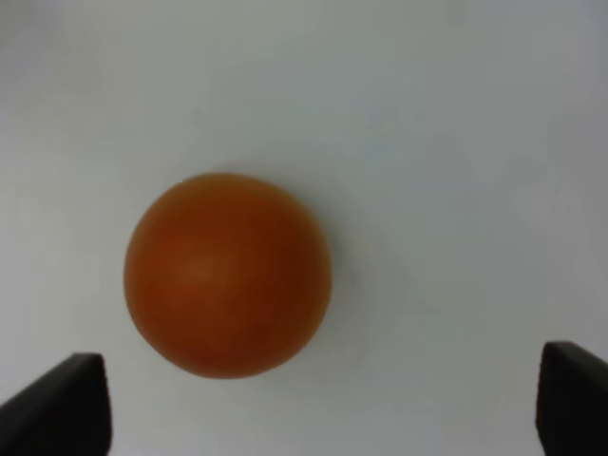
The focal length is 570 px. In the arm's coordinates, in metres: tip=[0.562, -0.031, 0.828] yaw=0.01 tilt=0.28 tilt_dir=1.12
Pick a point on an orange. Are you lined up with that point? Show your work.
Orange: pixel (229, 261)
Where the gripper would land: (299, 320)
Gap right in the picture: about -0.020 m
Gap up in the picture: about 0.019 m
Picture right, in the arm's axes = (cos(yaw), sin(yaw)) = (cos(0.01), sin(0.01)) = (1.000, 0.010)
Picture up, in the arm's axes = (-sin(yaw), cos(yaw)) = (-0.010, 1.000)
Move = gap right * picture right + gap up * picture up = -0.020 * (1.000, 0.010) + 0.019 * (-0.010, 1.000) = (-0.020, 0.019) m
New position = tip + move = (0.562, -0.031) + (-0.020, 0.019) = (0.542, -0.012) m
Distance to move = sqrt((-0.020)^2 + 0.019^2) = 0.028 m
Lined up (within 0.02 m)? 0.028 >= 0.02, so no
